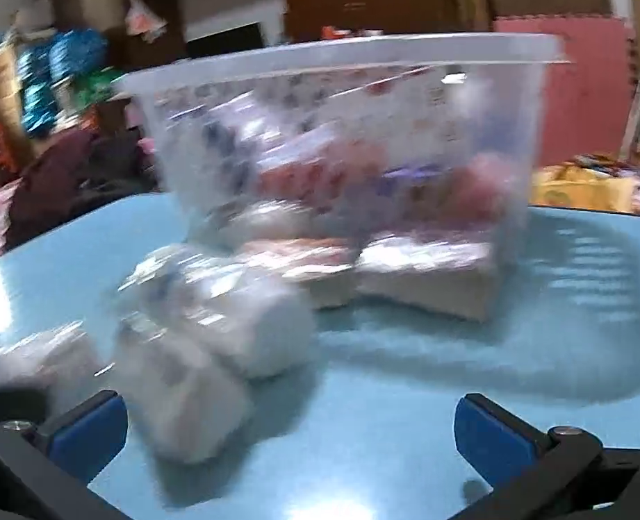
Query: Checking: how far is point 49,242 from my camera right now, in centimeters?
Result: 43.3
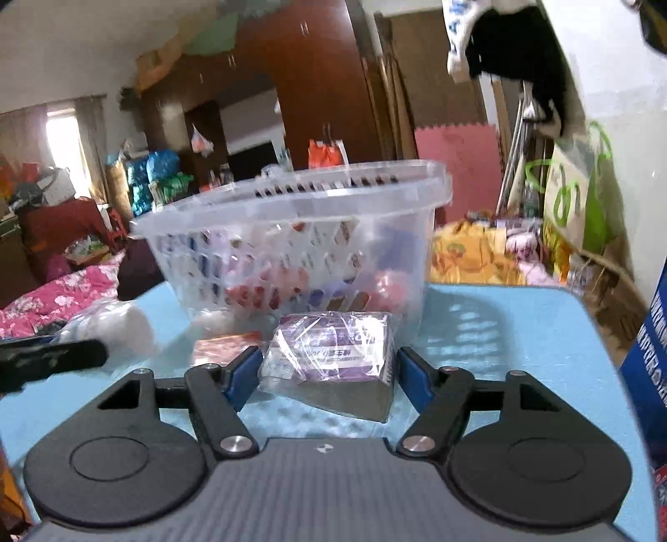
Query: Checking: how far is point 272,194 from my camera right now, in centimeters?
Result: 38.0
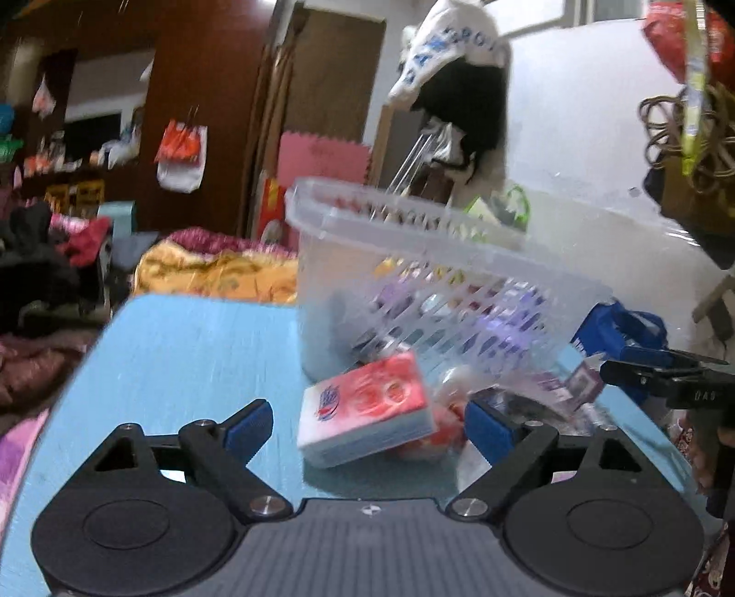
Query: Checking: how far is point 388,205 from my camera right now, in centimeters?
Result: 34.6
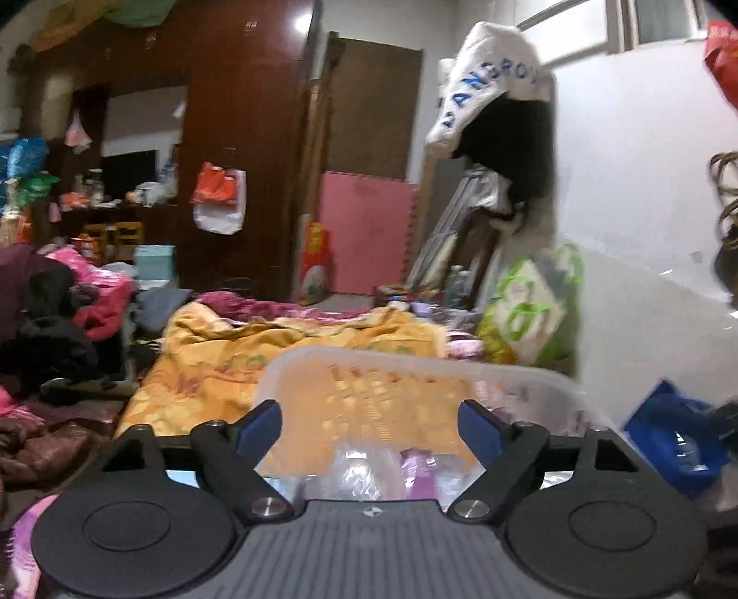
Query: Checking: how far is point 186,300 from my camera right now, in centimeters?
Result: 120.8
